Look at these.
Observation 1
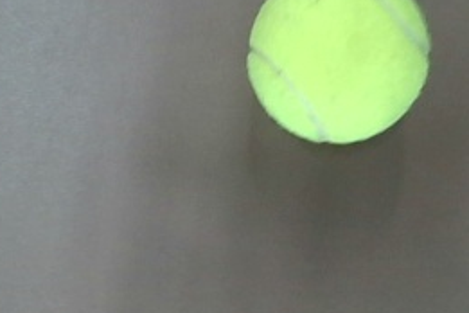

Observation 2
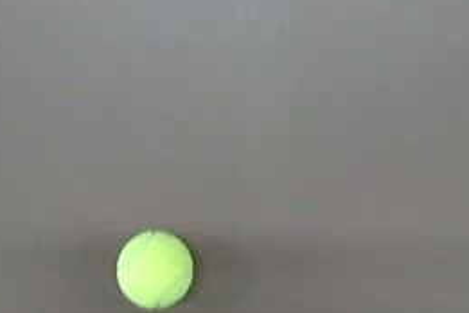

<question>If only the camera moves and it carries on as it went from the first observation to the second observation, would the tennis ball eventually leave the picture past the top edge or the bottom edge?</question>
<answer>The bottom edge.</answer>
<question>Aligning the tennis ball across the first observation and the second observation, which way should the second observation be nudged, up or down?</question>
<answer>Up.</answer>
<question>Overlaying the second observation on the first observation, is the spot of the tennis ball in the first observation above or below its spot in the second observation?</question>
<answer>Above.</answer>
